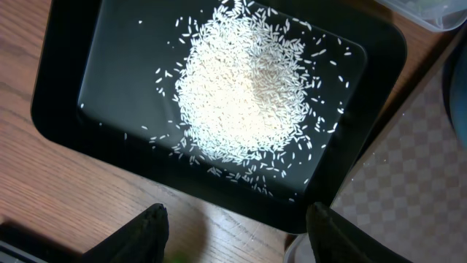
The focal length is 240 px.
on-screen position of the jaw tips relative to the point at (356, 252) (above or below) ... above
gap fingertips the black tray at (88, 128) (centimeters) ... 21.1
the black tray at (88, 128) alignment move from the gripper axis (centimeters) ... left: 14.9; down: 3.1
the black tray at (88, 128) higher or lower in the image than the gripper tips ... higher
